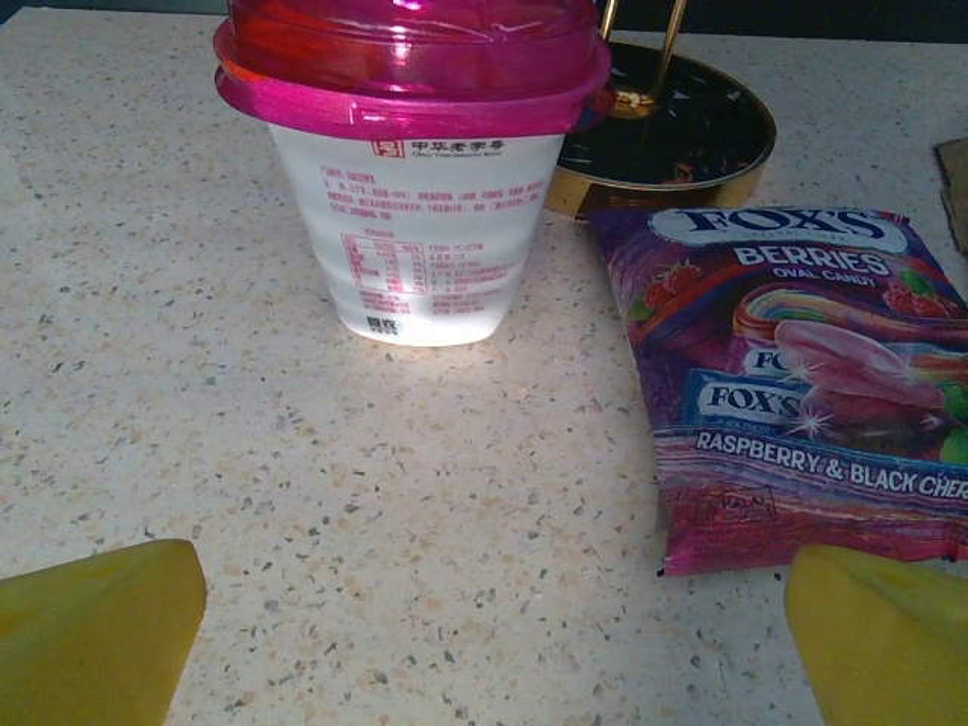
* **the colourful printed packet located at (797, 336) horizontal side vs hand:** Right.
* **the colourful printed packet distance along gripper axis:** 9 cm.
